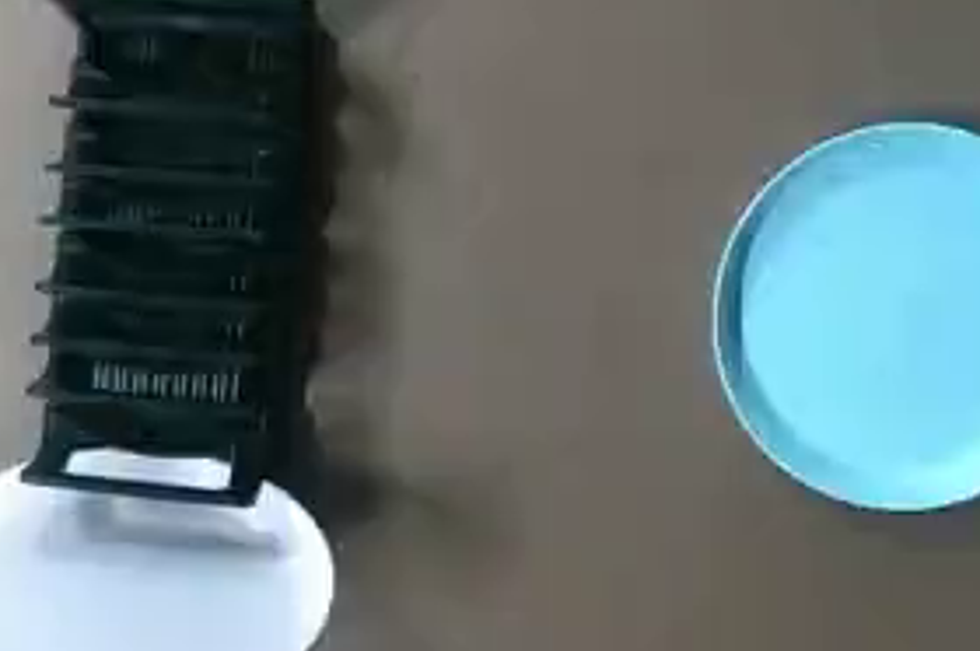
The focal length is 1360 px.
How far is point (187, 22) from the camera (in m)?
0.614
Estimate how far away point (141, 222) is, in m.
0.629
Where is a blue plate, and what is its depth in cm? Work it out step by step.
Pixel: (904, 281)
Opposite edges: (908, 124), (908, 509)
Span in pixels = 509 − 124 = 385 px
True span ≈ 18.5 cm
Distance = focal length × true span / span in pixels = 1360 × 18.5 / 385 = 65.4 cm
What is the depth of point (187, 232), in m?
0.629
